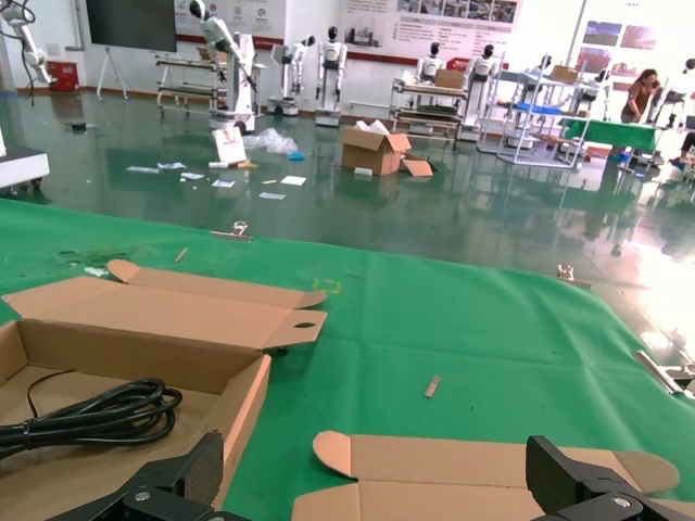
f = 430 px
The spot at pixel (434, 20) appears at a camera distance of 535.5 centimeters.
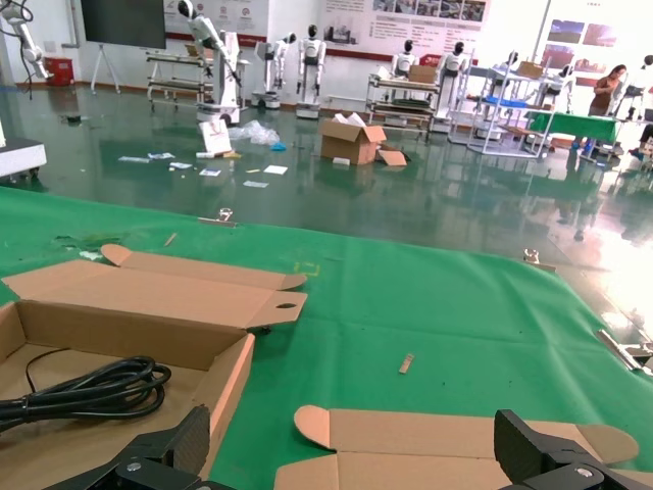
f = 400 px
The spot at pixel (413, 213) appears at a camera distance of 312.0 centimeters.
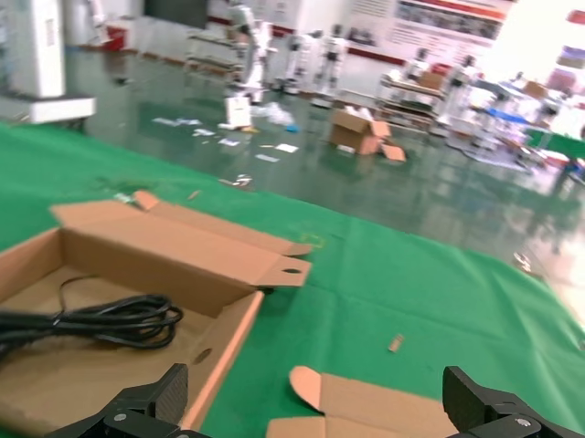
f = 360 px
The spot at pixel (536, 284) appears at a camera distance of 62.5 centimeters.
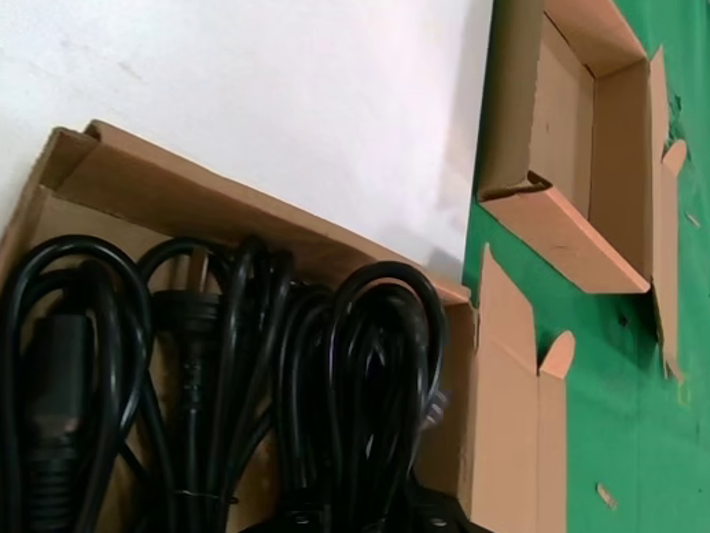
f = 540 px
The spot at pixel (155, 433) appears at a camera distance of 17.4 centimeters.
